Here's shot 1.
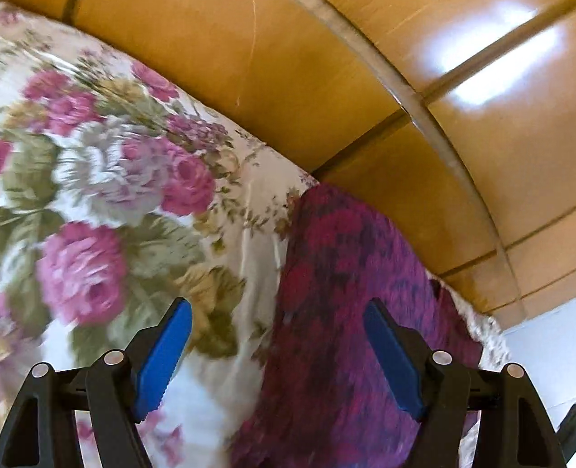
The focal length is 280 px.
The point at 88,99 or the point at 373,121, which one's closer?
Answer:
point at 88,99
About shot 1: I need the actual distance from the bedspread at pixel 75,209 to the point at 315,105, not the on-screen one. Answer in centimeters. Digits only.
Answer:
24.1
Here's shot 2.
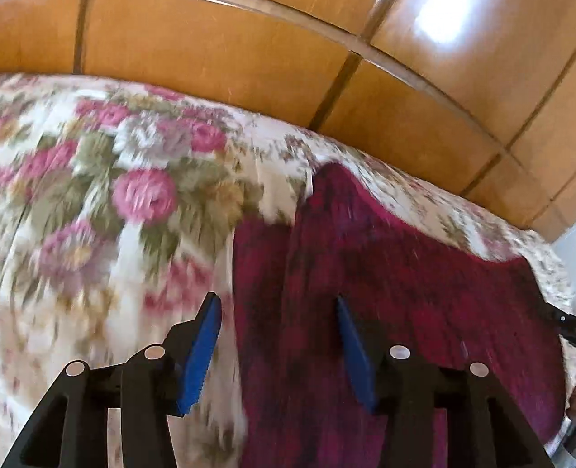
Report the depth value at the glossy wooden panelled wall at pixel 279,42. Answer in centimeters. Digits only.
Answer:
29.6
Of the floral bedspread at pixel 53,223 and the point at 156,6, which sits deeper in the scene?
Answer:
point at 156,6
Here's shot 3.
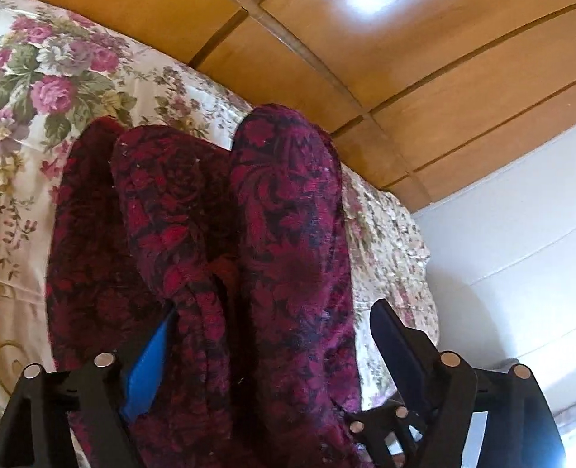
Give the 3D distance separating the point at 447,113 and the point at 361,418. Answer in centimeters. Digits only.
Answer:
77.6
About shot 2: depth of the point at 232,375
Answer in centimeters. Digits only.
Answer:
14.3
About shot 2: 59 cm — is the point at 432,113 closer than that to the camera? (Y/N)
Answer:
Y
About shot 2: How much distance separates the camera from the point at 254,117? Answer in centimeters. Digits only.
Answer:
32.8
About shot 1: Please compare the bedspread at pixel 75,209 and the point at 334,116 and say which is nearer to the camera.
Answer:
bedspread at pixel 75,209
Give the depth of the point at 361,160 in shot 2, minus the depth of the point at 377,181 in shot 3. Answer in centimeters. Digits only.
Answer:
-54.6
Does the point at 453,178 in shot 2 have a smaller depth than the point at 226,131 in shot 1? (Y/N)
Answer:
N
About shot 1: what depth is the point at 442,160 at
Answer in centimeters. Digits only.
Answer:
30.5
